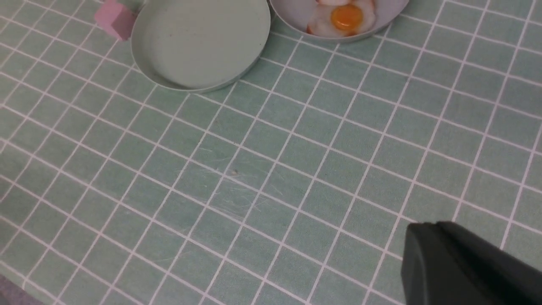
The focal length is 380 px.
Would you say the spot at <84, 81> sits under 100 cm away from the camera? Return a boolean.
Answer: true
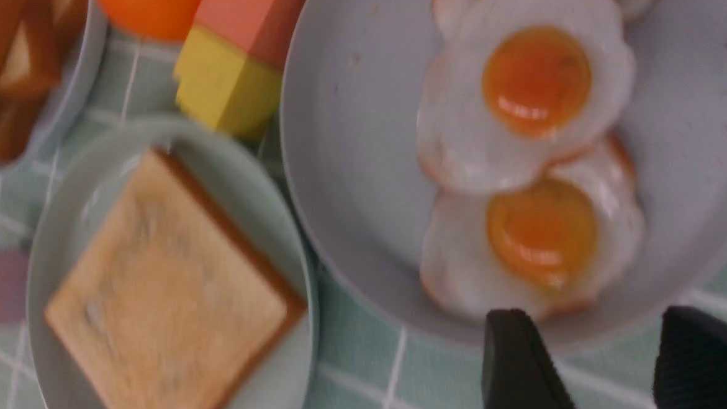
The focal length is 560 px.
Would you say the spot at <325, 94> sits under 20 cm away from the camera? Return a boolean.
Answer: false
